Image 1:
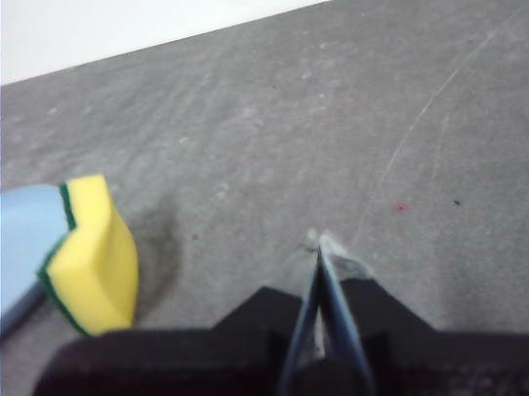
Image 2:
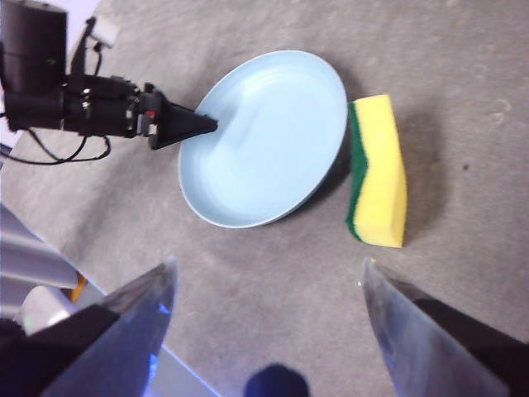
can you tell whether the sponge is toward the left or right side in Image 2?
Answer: Right
